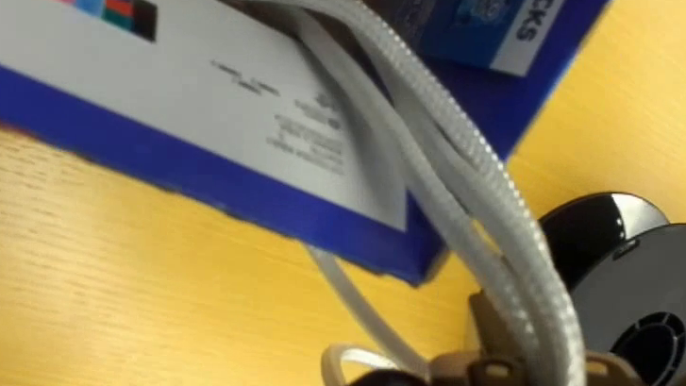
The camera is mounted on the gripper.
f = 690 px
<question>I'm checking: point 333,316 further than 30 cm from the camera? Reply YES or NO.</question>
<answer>YES</answer>
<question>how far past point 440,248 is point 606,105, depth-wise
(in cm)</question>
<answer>It's 29.8 cm deeper.</answer>
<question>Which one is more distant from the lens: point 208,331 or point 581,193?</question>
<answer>It's point 581,193.</answer>
